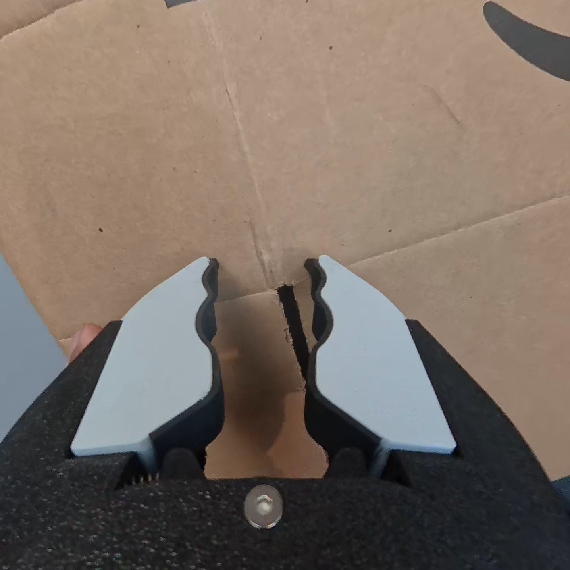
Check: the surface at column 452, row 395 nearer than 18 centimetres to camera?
yes

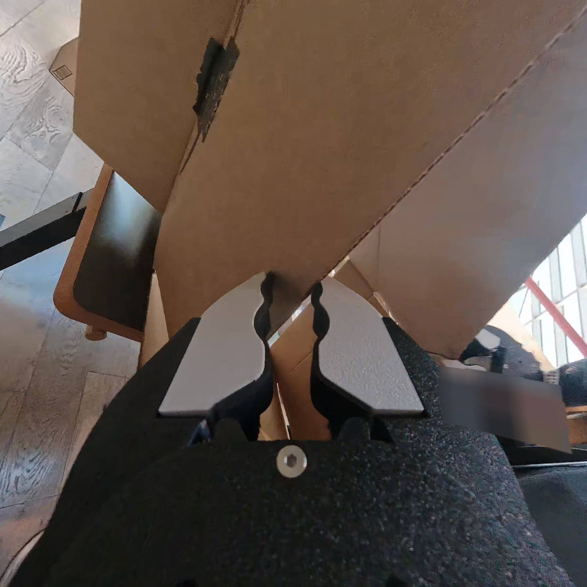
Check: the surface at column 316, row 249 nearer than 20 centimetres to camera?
yes

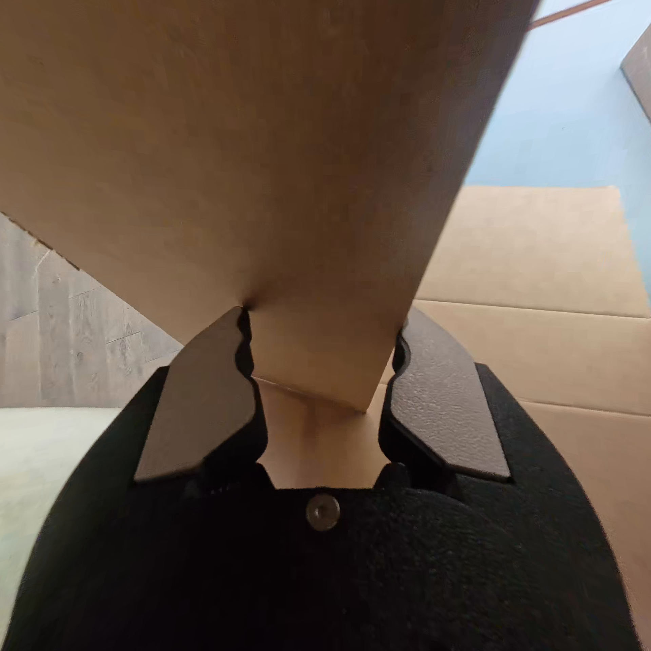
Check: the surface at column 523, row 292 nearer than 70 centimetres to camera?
yes

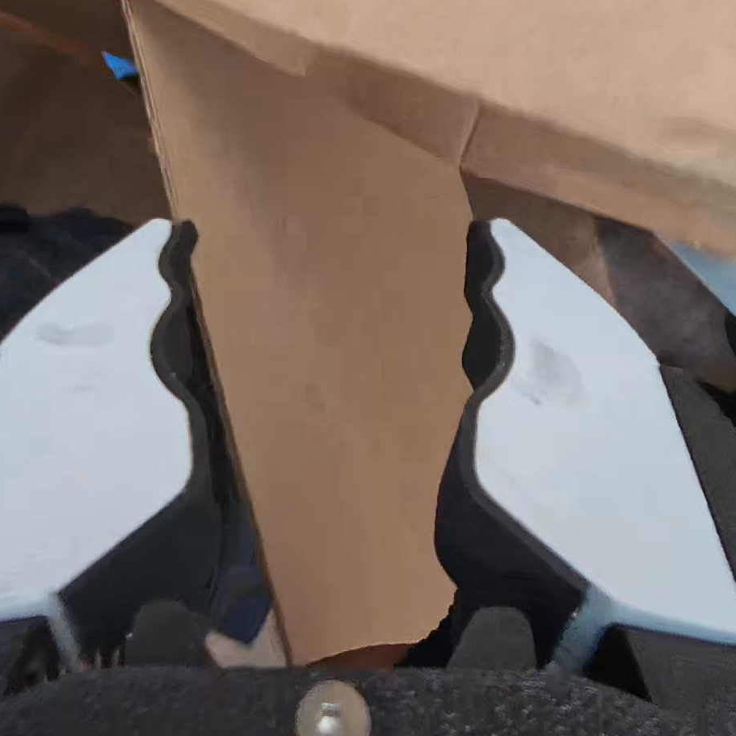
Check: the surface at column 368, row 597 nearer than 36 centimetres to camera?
yes

